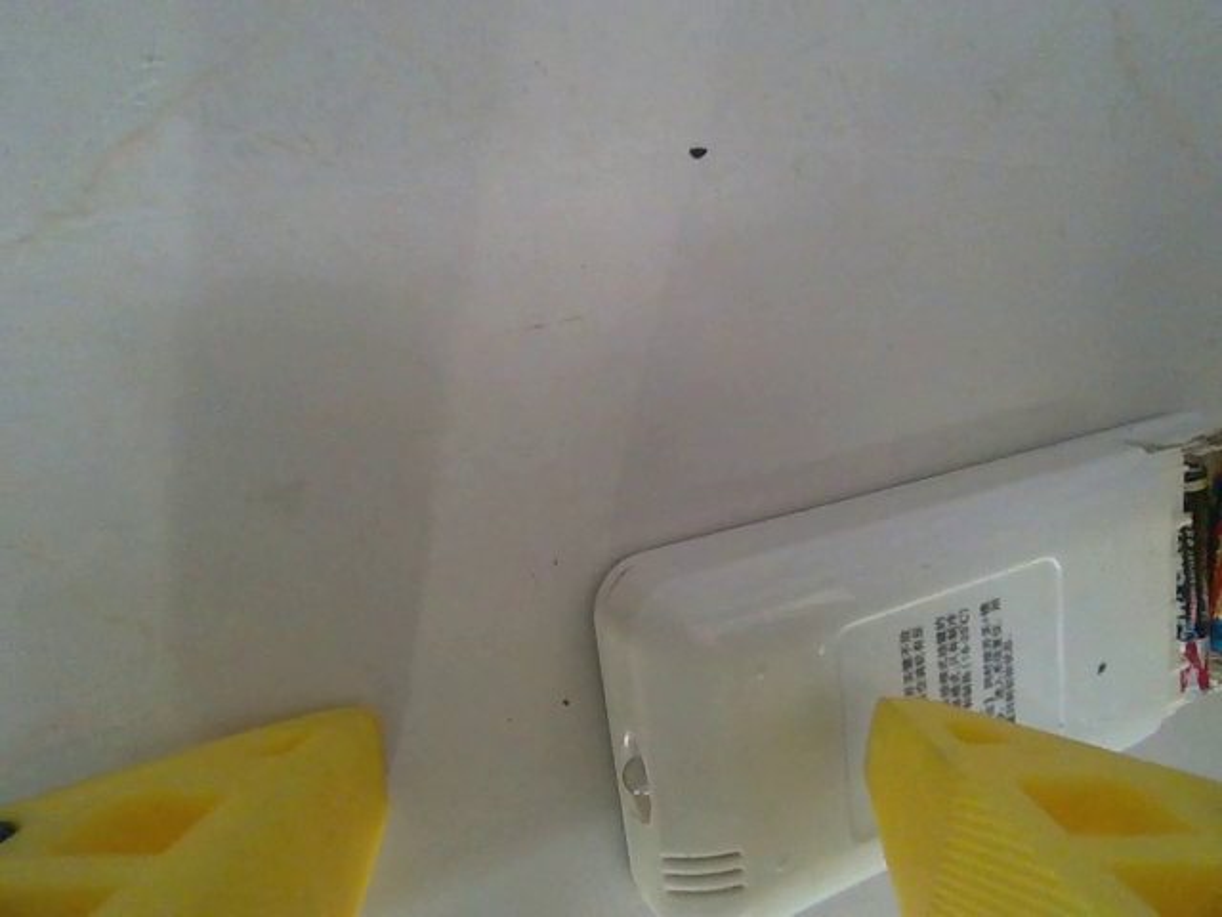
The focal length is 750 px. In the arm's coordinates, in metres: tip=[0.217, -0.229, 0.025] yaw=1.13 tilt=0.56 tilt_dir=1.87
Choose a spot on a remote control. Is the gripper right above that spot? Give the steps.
Remote control: pixel (821, 648)
Spot straight below the gripper: (619, 732)
Offset right in the image ≈ 0.024 m
Offset up in the image ≈ 0.009 m
Image right, in the arm's axes = (cos(yaw), sin(yaw)) = (cos(1.13), sin(1.13)) = (0.427, 0.904)
Image up, in the arm's axes = (-sin(yaw), cos(yaw)) = (-0.904, 0.427)
Move = offset right × image right + offset up × image up = 0.024 × (0.427, 0.904) + 0.009 × (-0.904, 0.427) = (0.002, 0.026) m
Target = tip + move = (0.217, -0.229) + (0.002, 0.026) = (0.219, -0.203) m
Distance to move = √(0.002² + 0.026²) = 0.026 m
Lined up (within 0.02 m)? 0.026 ≥ 0.02, so no
